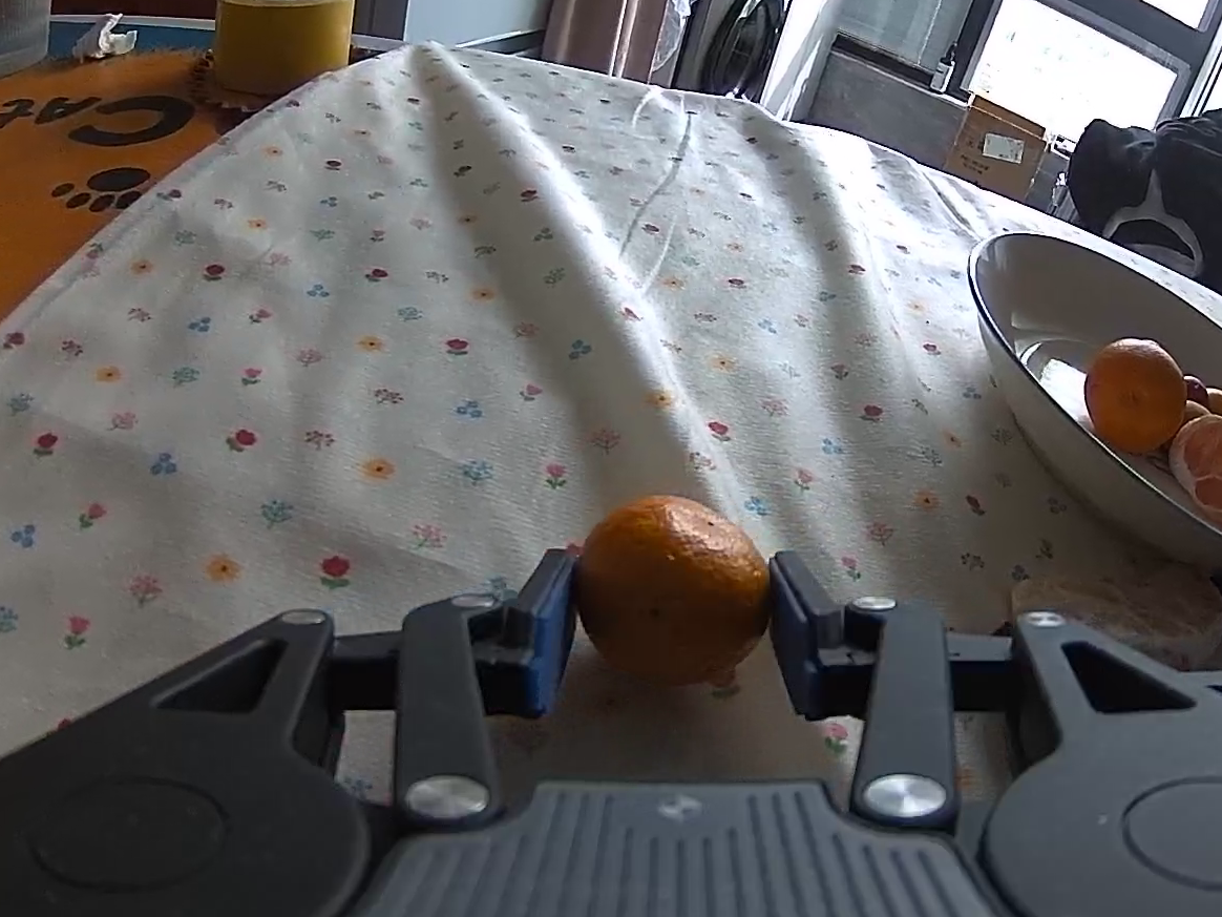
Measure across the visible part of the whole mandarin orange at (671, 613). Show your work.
Actual size ≈ 3.4 cm
Opposite edges: (671, 496), (671, 684)
Apparent size = 684 − 496 = 188 px
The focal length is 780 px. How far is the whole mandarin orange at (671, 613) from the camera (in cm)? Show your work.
Depth = focal length × actual size ÷ apparent size = 780 × 3.4 ÷ 188 = 14.1 cm
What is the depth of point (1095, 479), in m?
0.220
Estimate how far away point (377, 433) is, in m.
0.190
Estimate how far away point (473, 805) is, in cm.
5.9
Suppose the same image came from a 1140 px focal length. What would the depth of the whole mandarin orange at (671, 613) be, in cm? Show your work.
Depth = focal length × actual size ÷ apparent size = 1140 × 3.4 ÷ 188 = 20.6 cm
